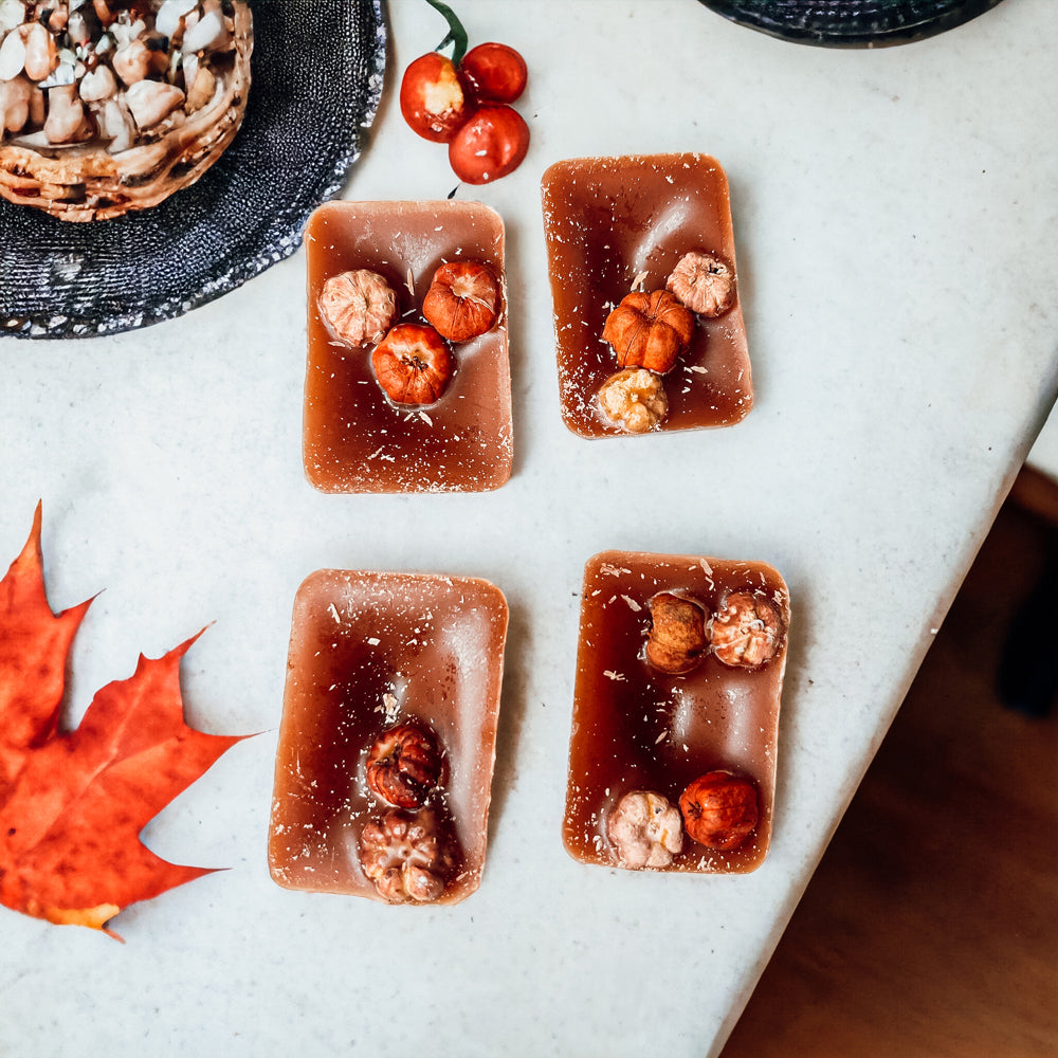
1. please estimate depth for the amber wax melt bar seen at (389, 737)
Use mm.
around 261 millimetres
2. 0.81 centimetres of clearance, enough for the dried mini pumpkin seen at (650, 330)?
no
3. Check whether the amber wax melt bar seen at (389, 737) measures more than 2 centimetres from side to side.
yes
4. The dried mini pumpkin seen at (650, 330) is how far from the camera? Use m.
around 0.262 metres
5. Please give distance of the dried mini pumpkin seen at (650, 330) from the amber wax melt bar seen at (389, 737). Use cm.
around 10.5 centimetres
